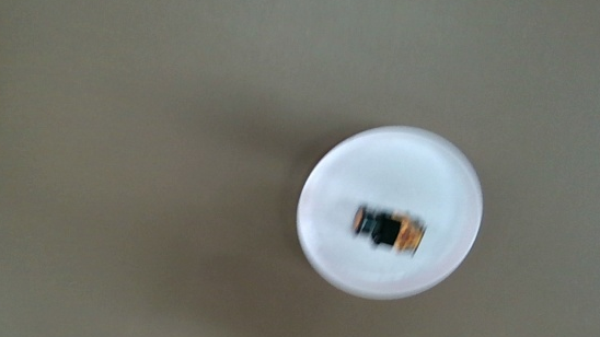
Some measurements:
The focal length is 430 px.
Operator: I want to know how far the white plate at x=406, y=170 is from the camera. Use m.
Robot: 0.430 m
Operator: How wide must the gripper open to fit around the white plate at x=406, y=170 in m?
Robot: 0.189 m
